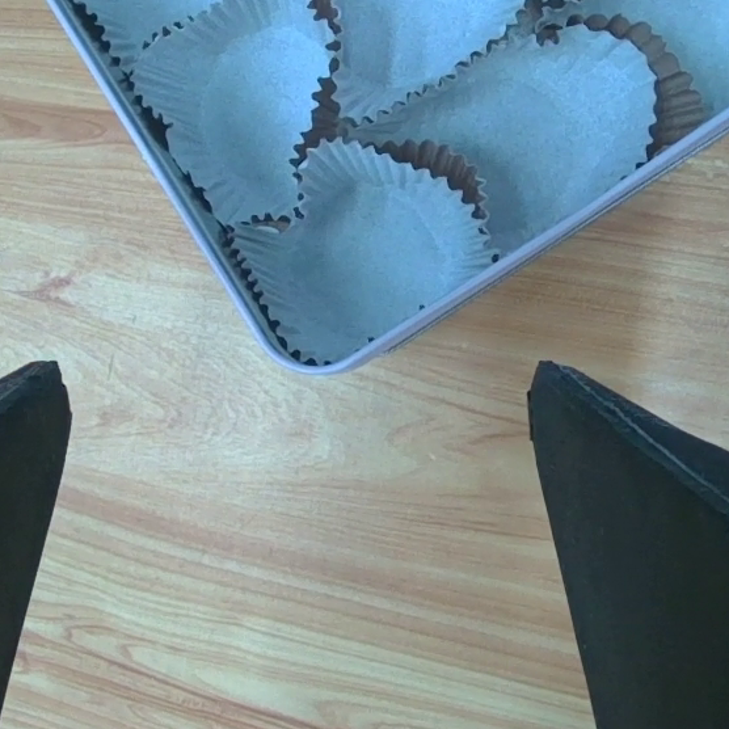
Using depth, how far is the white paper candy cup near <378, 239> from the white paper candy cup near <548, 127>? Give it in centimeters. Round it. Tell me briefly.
6 centimetres

